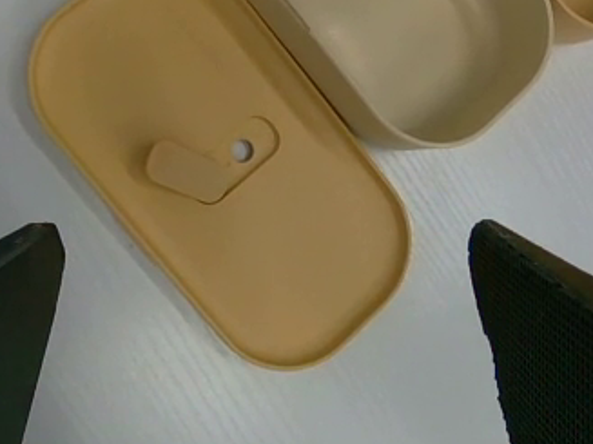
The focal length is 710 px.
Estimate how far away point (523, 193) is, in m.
0.350
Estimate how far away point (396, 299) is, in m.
0.328
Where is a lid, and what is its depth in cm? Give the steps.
Pixel: (165, 86)
Opposite edges: (133, 233), (312, 88)
Apparent size = sqrt((312 - 133)^2 + (233 - 88)^2) = 230 px
True size: about 10.0 cm
Depth = focal length * true size / apparent size = 710 * 10.0 / 230 = 30.9 cm
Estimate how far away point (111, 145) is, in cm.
29.3
